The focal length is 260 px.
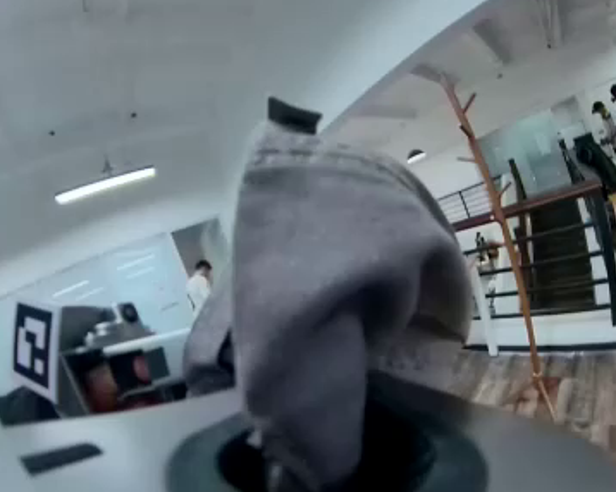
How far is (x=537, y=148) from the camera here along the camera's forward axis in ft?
17.34

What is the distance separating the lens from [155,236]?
4.01 m

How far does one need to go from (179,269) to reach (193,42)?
3.25 m

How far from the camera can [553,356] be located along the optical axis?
110.8cm

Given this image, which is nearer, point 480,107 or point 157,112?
point 157,112

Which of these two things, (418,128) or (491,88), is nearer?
(491,88)

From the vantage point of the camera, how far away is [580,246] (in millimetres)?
3498

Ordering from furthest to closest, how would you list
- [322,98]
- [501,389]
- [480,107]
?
[480,107], [322,98], [501,389]

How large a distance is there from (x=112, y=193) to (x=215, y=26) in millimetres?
2873

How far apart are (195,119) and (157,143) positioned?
70.0cm

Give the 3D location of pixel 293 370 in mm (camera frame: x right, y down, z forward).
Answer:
(-5, 37, 73)

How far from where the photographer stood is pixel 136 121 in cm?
295.3

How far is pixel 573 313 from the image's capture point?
1087 millimetres

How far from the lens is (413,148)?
6.80 meters

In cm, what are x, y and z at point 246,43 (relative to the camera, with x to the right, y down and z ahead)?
(-74.9, -230.5, 254.1)

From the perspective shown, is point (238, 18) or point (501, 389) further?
point (238, 18)

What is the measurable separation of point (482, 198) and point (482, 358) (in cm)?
641.9

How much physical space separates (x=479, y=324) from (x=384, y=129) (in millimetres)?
6060

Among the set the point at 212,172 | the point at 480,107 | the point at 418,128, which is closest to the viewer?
the point at 212,172

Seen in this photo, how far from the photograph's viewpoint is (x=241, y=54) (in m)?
2.67

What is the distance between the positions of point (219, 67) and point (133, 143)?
5.478ft

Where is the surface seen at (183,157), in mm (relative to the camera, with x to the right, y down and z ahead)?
(-2090, -1459, 4061)

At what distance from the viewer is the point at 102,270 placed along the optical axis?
3.58 metres
